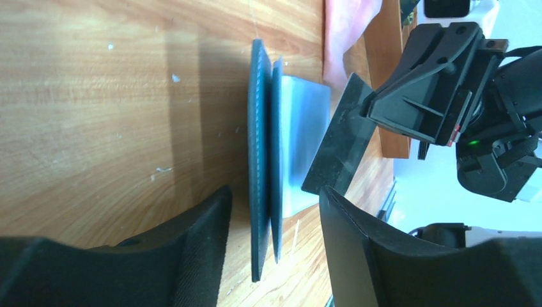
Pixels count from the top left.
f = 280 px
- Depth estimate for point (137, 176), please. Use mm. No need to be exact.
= 107
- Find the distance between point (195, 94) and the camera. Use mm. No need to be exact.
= 130
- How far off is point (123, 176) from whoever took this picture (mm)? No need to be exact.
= 102
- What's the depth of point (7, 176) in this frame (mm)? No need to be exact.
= 74
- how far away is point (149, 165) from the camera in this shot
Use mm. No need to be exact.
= 111
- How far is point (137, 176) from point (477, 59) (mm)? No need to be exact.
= 270
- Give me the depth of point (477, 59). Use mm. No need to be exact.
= 230
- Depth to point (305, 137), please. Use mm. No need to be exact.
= 200
